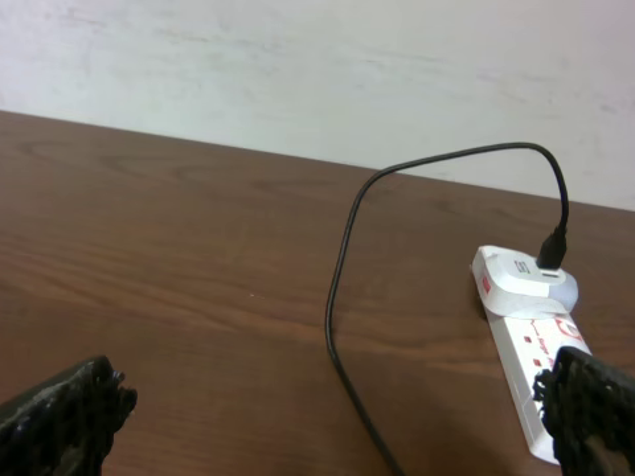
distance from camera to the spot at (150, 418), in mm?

256 mm.

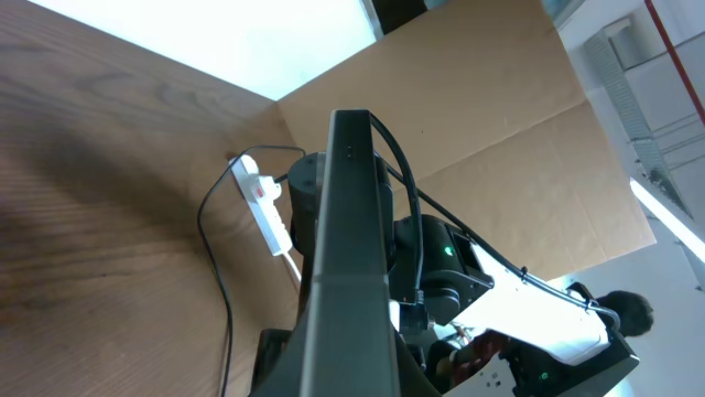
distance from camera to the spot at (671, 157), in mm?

2989 mm.

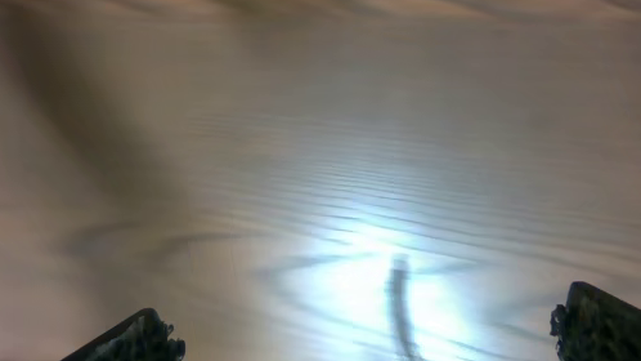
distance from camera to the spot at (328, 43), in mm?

315 mm.

